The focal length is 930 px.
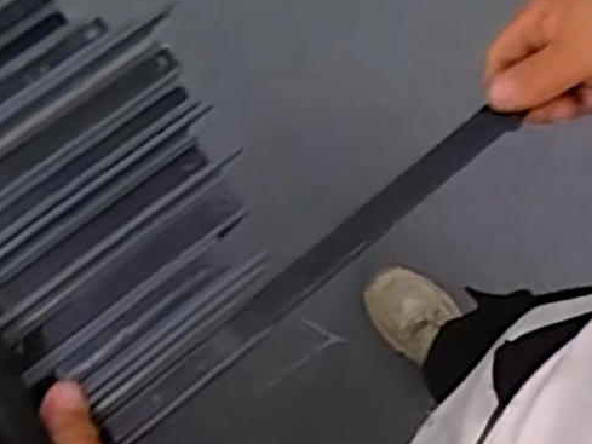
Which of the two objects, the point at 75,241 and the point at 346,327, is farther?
the point at 346,327

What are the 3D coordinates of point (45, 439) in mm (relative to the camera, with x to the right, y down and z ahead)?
(-113, 98, 417)

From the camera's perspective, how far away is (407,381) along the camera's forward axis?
1.376m

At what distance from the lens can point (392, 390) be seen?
137.7 cm

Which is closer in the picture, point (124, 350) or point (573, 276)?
point (124, 350)

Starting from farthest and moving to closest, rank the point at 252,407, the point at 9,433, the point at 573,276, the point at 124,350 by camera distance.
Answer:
1. the point at 573,276
2. the point at 252,407
3. the point at 124,350
4. the point at 9,433

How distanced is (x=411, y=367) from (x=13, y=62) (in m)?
0.983

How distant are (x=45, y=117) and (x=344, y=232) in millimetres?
171

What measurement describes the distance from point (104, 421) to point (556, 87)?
0.299 m

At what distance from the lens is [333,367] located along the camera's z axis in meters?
1.371

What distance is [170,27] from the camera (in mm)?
1746

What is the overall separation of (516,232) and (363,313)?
314mm

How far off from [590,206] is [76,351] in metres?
1.129

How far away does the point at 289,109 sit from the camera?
1.801 m

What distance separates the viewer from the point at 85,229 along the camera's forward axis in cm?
49.6

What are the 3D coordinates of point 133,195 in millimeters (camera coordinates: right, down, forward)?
(-87, -14, 500)

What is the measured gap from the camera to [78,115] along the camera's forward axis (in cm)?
49.7

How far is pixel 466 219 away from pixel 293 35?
0.447 m

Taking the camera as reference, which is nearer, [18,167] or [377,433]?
[18,167]

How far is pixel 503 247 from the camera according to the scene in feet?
5.016

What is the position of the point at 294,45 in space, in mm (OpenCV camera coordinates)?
(-3, -313, 1657)

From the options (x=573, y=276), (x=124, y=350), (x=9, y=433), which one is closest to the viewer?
(x=9, y=433)

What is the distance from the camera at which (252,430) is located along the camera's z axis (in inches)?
53.15
